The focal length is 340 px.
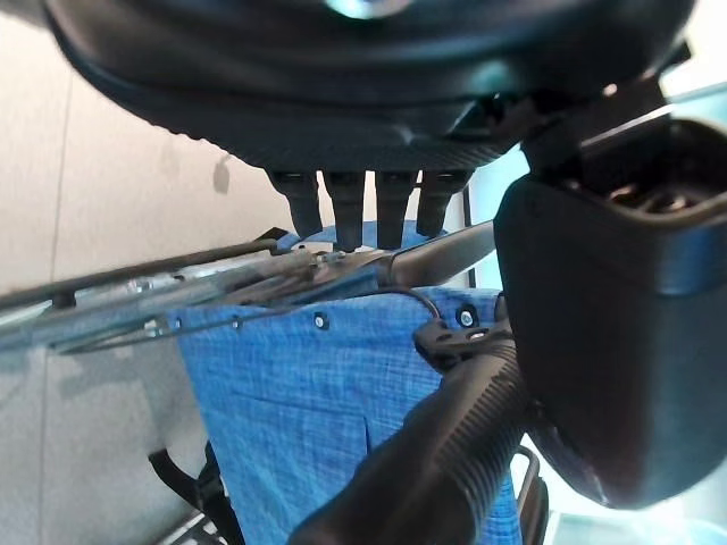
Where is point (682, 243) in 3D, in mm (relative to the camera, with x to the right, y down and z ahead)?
(38, -5, 44)

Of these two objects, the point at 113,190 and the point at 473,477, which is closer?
the point at 473,477

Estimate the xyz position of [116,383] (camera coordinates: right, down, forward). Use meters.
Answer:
(-0.500, 0.185, 0.641)

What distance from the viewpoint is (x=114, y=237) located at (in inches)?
25.59

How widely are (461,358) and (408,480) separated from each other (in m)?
0.075

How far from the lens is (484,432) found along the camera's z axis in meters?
0.081

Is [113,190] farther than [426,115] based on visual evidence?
Yes

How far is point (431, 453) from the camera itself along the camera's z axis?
2.86 inches

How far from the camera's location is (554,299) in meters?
0.062

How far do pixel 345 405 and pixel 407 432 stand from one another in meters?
0.179

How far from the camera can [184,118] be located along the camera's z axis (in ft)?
0.184

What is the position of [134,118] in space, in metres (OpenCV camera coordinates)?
(-0.499, -0.332, 0.687)

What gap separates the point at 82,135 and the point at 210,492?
26.89 inches

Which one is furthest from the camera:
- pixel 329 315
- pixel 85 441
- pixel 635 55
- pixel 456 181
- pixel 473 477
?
pixel 85 441

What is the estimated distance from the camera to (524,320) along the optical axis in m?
0.071

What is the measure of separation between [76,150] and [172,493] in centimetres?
68.7

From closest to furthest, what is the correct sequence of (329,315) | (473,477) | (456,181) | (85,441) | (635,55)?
(635,55), (473,477), (456,181), (329,315), (85,441)

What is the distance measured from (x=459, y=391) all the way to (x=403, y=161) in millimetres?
60

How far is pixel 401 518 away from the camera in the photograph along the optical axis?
62 mm

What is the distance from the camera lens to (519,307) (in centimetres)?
7.1

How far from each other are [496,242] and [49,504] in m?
0.828

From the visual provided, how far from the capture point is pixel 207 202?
803mm

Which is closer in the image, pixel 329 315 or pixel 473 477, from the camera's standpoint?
pixel 473 477
